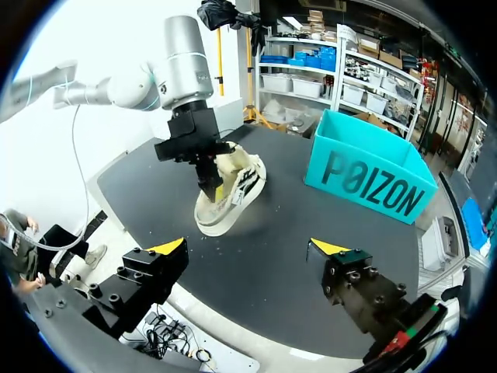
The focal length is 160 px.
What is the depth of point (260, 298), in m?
0.239
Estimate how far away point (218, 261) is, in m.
0.293
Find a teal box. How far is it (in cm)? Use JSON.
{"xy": [361, 163], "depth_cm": 31.9}
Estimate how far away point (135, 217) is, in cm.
36.9
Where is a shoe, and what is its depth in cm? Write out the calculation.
Position in the image: (242, 170)
Edges: (211, 235), (248, 154)
Size in the image = sqrt((248 - 211)^2 + (235 - 154)^2) = 89 px
True size: about 19.7 cm
Distance = focal length * true size / size in the image = 160 * 19.7 / 89 = 35.4 cm
